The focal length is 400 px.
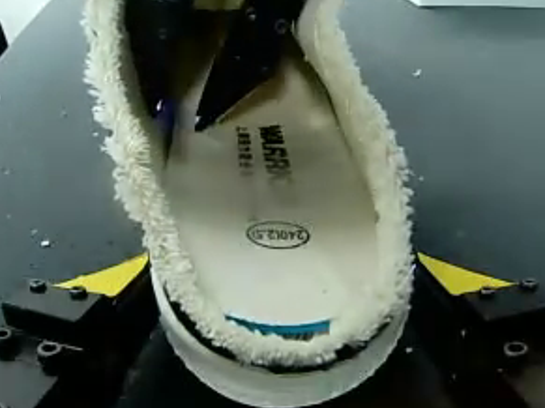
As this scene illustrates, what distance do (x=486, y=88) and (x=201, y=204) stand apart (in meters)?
0.20

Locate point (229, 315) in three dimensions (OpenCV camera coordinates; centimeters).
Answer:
(-1.0, 2.6, 8.8)

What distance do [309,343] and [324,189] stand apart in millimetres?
54

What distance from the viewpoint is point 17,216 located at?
0.485 ft

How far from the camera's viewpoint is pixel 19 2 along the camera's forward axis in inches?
48.44

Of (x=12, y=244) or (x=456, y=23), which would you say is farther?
(x=456, y=23)

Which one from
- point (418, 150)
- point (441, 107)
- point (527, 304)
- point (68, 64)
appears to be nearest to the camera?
point (527, 304)

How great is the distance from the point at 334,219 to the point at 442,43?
0.764 feet

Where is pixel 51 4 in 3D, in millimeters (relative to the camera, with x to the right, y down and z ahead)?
(-256, -212, 356)

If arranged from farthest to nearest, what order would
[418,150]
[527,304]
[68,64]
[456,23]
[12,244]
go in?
[456,23]
[68,64]
[418,150]
[12,244]
[527,304]

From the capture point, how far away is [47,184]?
16.2 centimetres

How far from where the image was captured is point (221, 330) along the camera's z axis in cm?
8.3

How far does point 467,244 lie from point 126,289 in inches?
4.76

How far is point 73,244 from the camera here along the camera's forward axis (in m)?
0.14

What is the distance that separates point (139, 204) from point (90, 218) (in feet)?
0.23

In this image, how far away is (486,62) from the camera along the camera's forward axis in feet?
0.82

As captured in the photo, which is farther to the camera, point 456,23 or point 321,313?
point 456,23

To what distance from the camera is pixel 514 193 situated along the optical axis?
15.8 centimetres

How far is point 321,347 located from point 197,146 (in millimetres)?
91

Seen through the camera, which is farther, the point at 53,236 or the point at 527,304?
the point at 53,236

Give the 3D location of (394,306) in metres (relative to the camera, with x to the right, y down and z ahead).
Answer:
(0.027, 0.024, 0.086)

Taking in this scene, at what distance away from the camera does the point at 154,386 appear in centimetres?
10.7

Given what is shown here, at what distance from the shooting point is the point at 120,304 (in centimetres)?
9.2
